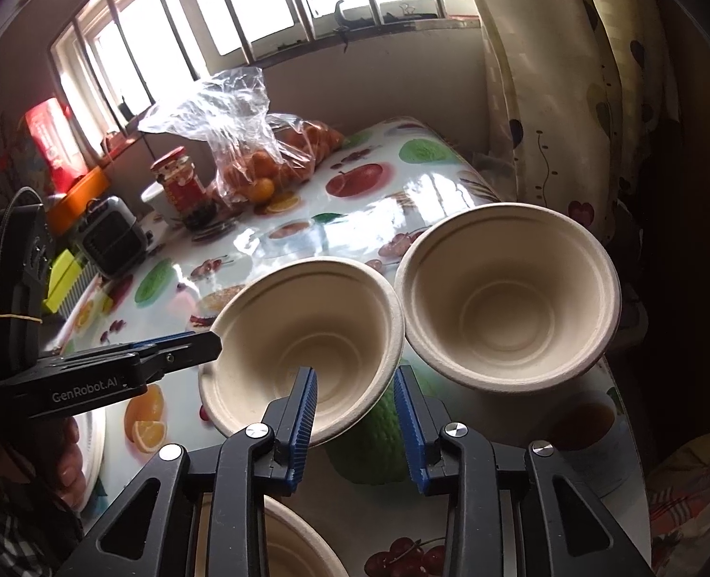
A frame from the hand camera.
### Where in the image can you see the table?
(401,214)

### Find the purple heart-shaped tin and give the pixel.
No purple heart-shaped tin visible

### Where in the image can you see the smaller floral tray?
Smaller floral tray not visible

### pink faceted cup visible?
No

